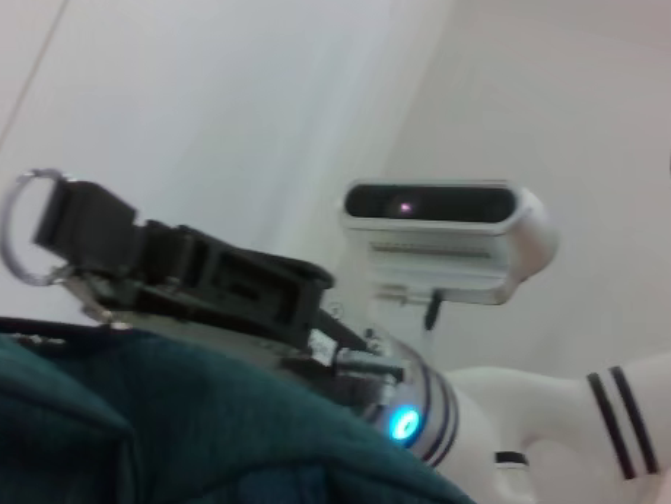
Pick the nearer of the spot at 330,88 and the spot at 552,472. Tell me briefly. Answer: Closer: the spot at 330,88
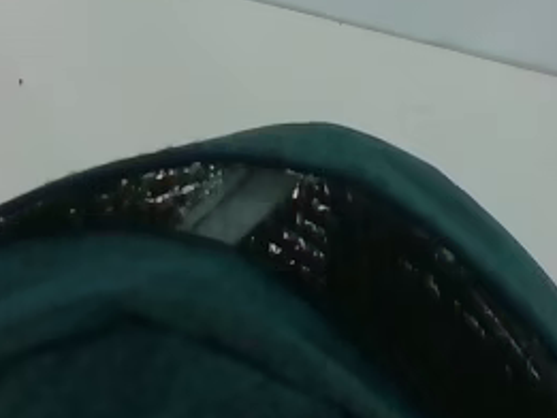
Pick the nearer of the spot at 35,77 and the spot at 553,120. Tell me briefly. Answer: Closer: the spot at 35,77
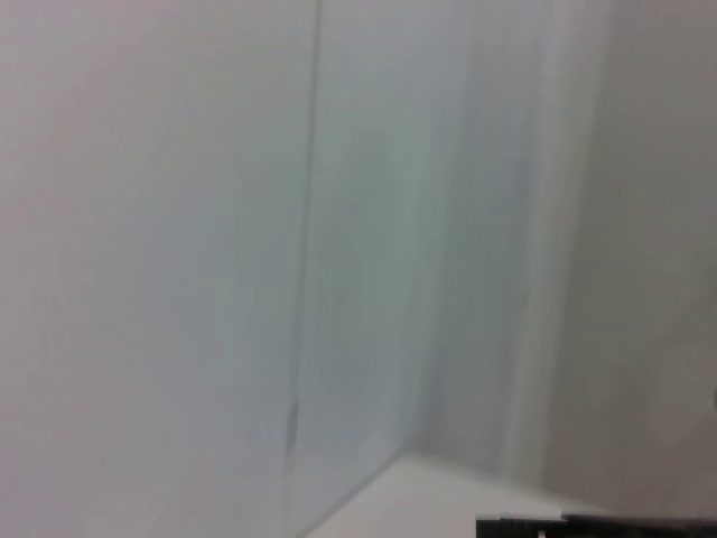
Pick the nearer of the spot at 497,91 and the spot at 345,185. Tell me briefly. Answer: Closer: the spot at 345,185
